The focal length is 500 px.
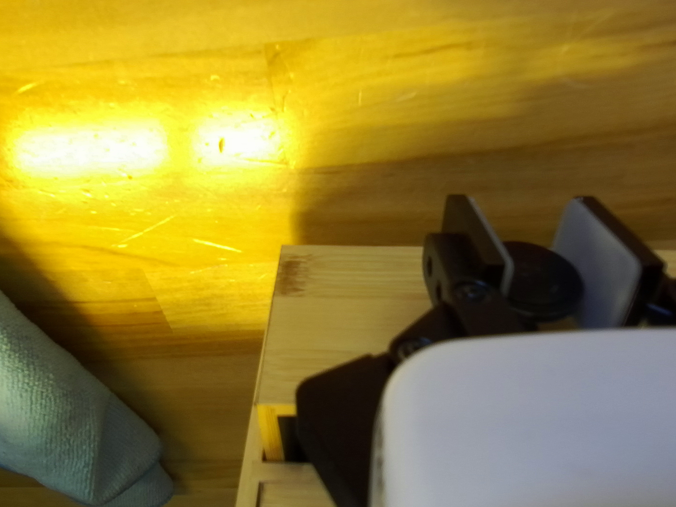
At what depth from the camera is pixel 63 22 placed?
0.148 m

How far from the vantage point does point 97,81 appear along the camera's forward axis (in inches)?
6.30

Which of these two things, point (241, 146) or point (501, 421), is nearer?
point (501, 421)

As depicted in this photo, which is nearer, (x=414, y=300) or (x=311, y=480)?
(x=311, y=480)

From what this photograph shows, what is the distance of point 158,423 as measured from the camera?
307 mm

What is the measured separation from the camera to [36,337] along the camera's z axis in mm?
224

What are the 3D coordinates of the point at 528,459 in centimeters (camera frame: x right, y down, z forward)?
(2.3, 2.5, 6.2)

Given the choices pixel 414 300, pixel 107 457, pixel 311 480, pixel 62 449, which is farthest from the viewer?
pixel 107 457

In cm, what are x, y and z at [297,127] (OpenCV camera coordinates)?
(-1.4, -4.4, 17.0)

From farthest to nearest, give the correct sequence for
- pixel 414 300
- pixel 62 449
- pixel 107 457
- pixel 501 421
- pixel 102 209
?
pixel 107 457 → pixel 62 449 → pixel 102 209 → pixel 414 300 → pixel 501 421

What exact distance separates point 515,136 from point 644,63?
0.135ft

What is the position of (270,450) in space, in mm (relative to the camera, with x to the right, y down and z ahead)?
(-21, 61, 153)

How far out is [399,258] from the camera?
0.611 ft

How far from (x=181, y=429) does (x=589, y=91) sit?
286 millimetres

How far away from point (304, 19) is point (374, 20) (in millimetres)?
21

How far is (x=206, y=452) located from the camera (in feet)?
1.088

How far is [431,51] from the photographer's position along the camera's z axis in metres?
0.153

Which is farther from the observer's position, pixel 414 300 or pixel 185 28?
pixel 414 300

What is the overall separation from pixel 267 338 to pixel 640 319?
10.2cm

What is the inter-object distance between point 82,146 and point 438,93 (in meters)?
0.128

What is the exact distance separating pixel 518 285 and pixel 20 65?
0.172 m

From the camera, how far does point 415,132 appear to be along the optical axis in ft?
0.560

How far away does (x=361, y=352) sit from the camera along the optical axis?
0.508 feet
